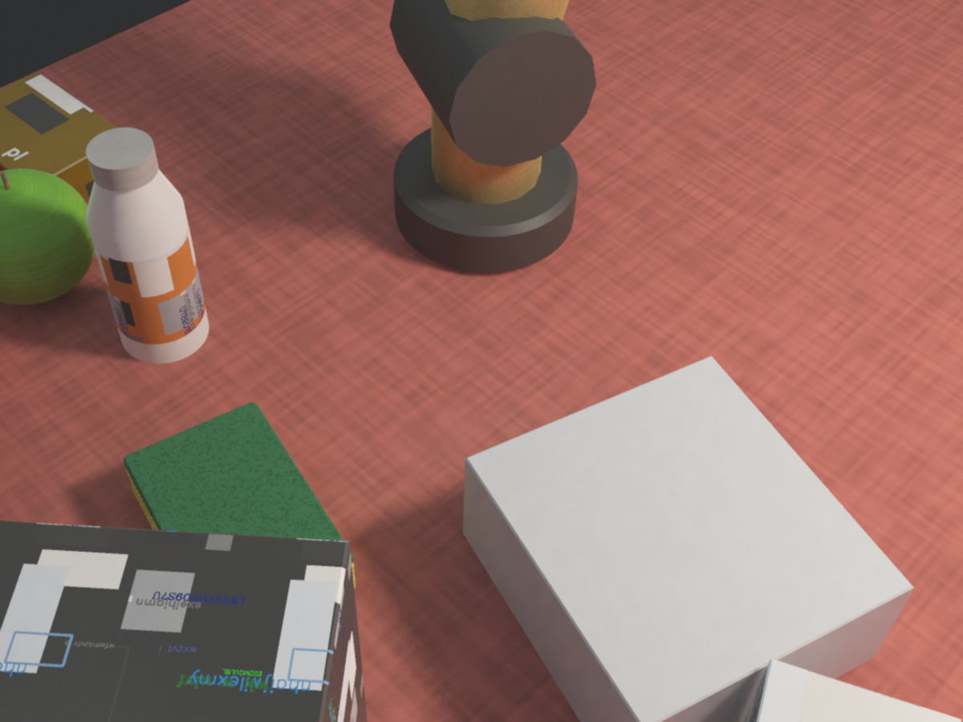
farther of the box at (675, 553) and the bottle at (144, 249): the bottle
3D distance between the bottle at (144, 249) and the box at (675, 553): 11.1 inches
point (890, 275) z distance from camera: 27.1 inches
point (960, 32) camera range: 33.5 inches
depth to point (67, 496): 22.6 inches
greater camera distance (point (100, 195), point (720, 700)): point (100, 195)
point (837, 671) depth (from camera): 20.3 inches
